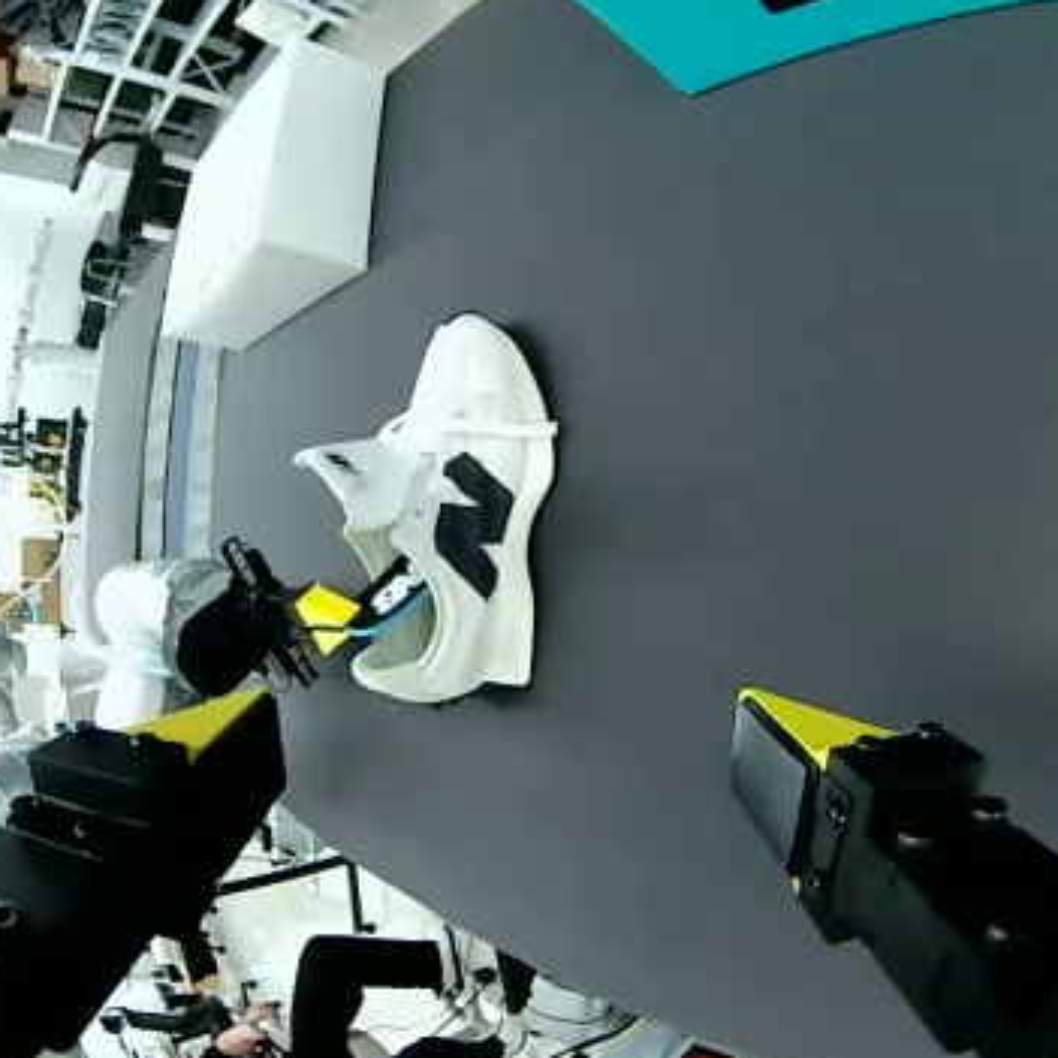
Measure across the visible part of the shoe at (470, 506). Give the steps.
True size ≈ 14.7 cm
Endpoints: (348, 539), (546, 486)
Apparent size = sqrt((546 - 348)^2 + (539 - 486)^2) = 205 px
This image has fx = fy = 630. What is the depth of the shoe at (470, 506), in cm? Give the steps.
Distance from the camera = focal length * true size / apparent size = 630 * 14.7 / 205 = 45.2 cm
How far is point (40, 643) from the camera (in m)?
3.48
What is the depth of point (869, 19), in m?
0.28
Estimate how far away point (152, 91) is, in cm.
372.9
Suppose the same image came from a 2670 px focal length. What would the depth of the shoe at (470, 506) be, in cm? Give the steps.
Distance from the camera = focal length * true size / apparent size = 2670 * 14.7 / 205 = 191.5 cm
